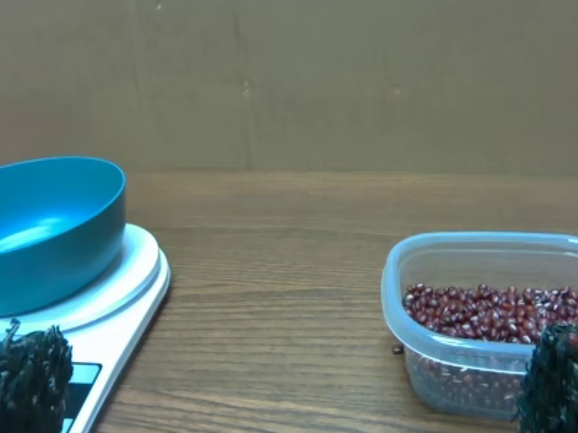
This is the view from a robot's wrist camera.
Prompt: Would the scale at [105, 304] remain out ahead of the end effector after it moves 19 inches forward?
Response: No.

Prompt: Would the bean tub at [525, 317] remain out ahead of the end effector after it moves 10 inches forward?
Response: No.

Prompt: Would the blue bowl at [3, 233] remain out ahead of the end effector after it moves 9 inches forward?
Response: Yes.

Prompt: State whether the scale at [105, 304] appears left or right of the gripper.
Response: left

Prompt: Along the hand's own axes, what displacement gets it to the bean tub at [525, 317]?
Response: Using the gripper's own axes, the move from the fingertips to the bean tub at [525, 317] is 14.2 centimeters to the right, 13.3 centimeters down and 16.9 centimeters forward.

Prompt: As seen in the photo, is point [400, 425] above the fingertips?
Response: No.

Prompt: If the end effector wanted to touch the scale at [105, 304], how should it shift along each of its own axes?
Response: The fingertips will meet the scale at [105, 304] after a gripper-frame move of 14.8 centimeters to the left, 15.4 centimeters down and 20.6 centimeters forward.

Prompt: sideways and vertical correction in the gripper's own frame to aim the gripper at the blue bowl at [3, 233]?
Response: Go 27.0 centimeters to the left and 14.3 centimeters down.

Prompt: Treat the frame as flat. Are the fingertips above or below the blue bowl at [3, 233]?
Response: In the frame, the fingertips are below the blue bowl at [3, 233].

